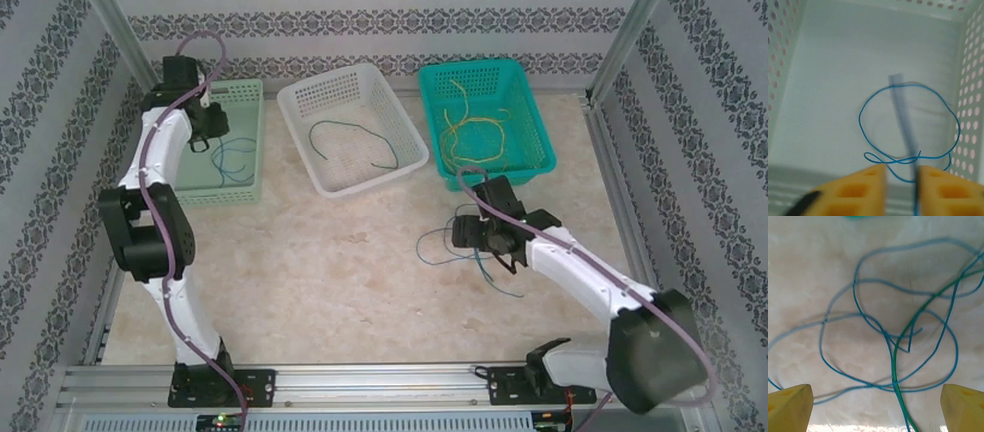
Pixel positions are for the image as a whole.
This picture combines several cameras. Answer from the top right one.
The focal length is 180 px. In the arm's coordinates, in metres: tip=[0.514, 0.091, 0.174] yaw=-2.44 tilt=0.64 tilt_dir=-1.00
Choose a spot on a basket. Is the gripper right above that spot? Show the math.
Basket: pixel (977, 65)
Spot straight below the gripper: (892, 153)
Offset right in the image ≈ 0.094 m
Offset up in the image ≈ 0.101 m
Image right, in the arm's axes = (cos(yaw), sin(yaw)) = (cos(-2.44), sin(-2.44)) = (-0.764, -0.645)
Image up, in the arm's axes = (-sin(yaw), cos(yaw)) = (0.645, -0.764)
Move = offset right * image right + offset up * image up = 0.094 * (-0.764, -0.645) + 0.101 * (0.645, -0.764) = (-0.007, -0.138) m
Goal = tip + move = (0.514, 0.091) + (-0.007, -0.138) = (0.507, -0.047) m
Length of the move = sqrt((-0.007)^2 + (-0.138)^2) = 0.138 m
Lined up (within 0.02 m)? 0.138 >= 0.02, so no
